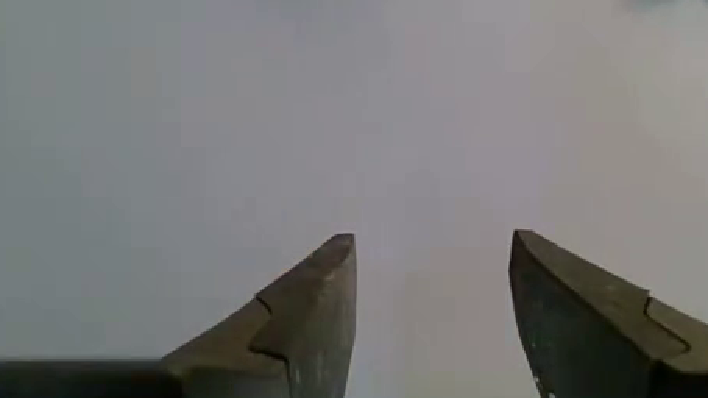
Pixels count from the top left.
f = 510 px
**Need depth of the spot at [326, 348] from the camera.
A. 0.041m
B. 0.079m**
B

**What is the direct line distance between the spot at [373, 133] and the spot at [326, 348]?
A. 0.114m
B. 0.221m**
B

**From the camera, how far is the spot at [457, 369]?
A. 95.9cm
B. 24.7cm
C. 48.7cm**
B

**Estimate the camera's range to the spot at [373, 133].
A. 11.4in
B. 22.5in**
A

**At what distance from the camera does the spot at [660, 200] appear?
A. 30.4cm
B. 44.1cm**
A

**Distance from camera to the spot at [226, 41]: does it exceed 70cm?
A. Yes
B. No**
B

